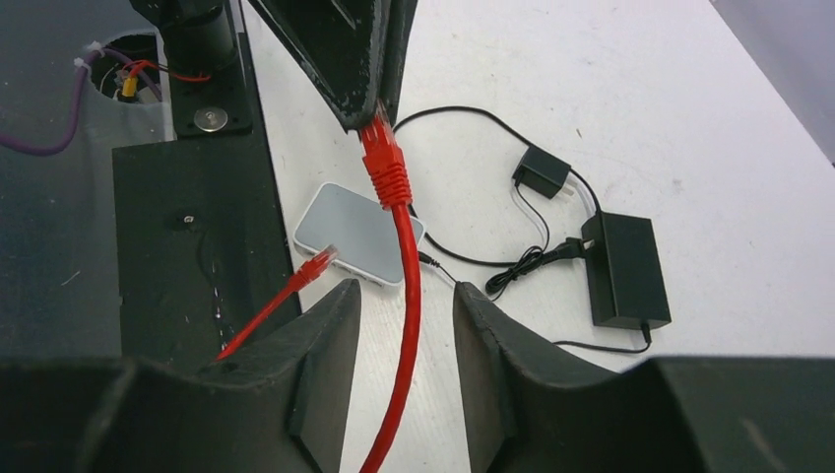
> Give the position of the red plug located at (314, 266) in the camera frame (x right, y up, z backward), in centimeters.
-8.4, -2.6, -36.0
